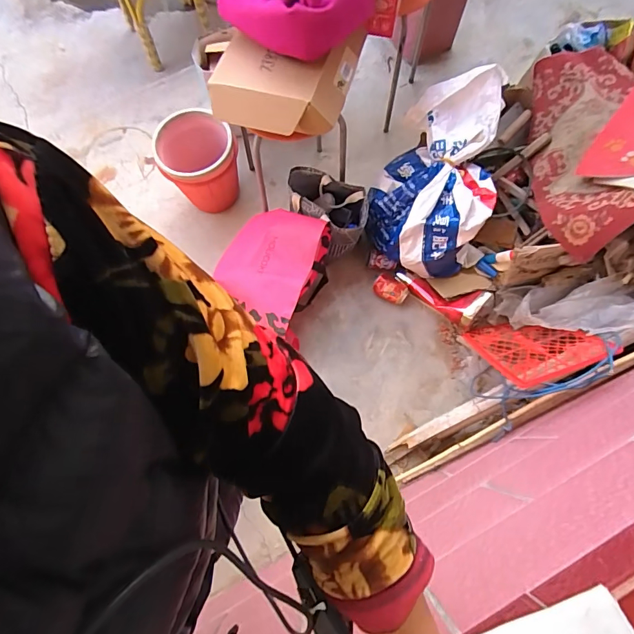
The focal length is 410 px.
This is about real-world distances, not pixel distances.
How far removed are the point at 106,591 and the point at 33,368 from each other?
12.7cm

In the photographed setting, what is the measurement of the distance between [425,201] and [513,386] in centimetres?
56.0

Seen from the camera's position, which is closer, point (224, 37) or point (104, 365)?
point (104, 365)

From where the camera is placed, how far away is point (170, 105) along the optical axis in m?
1.718

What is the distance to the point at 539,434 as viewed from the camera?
976 millimetres

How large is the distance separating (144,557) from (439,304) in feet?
3.967

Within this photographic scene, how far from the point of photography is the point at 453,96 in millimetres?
1156

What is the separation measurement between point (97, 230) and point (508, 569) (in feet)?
1.868

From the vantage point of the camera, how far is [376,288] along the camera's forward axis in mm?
1352

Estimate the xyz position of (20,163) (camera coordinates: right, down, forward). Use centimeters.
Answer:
(-10.4, -5.4, 14.4)

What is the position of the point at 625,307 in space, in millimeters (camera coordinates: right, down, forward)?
(789, -24, 1057)

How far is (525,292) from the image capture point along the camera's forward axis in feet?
4.249

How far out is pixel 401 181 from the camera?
1.242 m

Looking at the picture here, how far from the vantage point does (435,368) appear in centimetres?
132.4

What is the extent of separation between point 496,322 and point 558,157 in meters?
0.517

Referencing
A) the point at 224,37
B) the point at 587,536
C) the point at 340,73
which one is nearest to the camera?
the point at 587,536

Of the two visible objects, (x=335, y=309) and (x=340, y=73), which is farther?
(x=335, y=309)

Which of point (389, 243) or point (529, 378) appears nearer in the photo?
point (529, 378)

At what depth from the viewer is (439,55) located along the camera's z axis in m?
1.663

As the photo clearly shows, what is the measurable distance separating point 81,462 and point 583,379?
113.6 cm

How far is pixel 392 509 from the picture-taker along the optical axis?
0.988 ft

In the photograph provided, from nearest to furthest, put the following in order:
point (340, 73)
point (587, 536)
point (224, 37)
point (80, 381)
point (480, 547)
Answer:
1. point (80, 381)
2. point (587, 536)
3. point (480, 547)
4. point (340, 73)
5. point (224, 37)

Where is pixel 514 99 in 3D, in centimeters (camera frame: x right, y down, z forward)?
(62.6, -69.0, 131.1)
